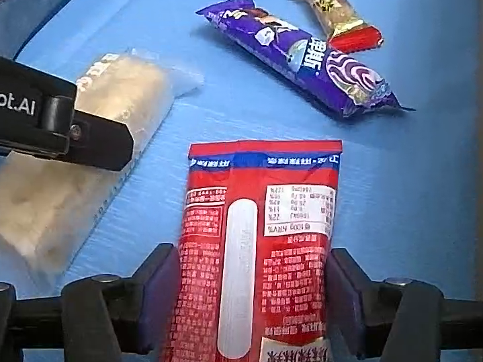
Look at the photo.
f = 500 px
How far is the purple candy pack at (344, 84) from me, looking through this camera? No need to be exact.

22 centimetres.

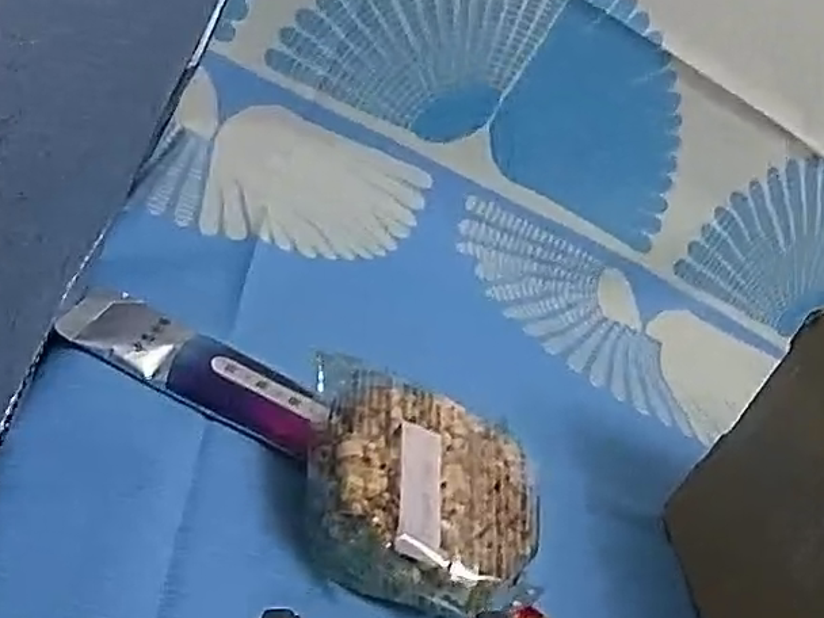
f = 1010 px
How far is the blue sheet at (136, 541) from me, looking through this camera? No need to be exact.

31 centimetres.

